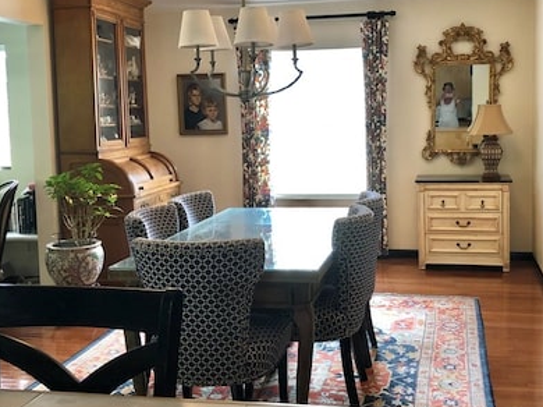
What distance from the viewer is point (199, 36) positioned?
3.21 m

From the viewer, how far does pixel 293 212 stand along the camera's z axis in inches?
169

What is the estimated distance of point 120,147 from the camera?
575cm

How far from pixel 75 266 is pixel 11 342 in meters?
3.47

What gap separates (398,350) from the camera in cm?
404

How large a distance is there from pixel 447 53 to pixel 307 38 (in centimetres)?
310

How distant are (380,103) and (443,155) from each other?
0.74 m

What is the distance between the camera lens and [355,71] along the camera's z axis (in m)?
6.32

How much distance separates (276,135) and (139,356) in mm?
5331

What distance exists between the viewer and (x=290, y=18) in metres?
3.28

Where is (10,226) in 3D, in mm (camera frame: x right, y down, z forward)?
(-2193, 189, 5879)

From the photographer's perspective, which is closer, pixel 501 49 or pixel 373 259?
pixel 373 259

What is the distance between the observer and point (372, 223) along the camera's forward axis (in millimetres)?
3230

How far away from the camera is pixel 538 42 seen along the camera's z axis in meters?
5.55

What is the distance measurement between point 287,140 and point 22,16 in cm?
266

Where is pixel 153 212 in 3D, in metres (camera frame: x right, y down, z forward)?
(-0.61, 0.04, 3.60)

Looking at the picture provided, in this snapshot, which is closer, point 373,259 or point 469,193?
point 373,259

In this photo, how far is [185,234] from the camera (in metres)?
3.56

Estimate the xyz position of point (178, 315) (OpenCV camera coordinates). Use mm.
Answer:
(-178, 215, 1340)

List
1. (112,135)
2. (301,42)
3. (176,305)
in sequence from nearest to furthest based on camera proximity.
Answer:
(176,305), (301,42), (112,135)

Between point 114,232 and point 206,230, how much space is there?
6.56ft

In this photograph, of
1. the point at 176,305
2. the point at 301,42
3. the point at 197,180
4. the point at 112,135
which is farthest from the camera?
the point at 197,180

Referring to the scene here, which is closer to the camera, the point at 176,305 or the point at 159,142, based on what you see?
the point at 176,305
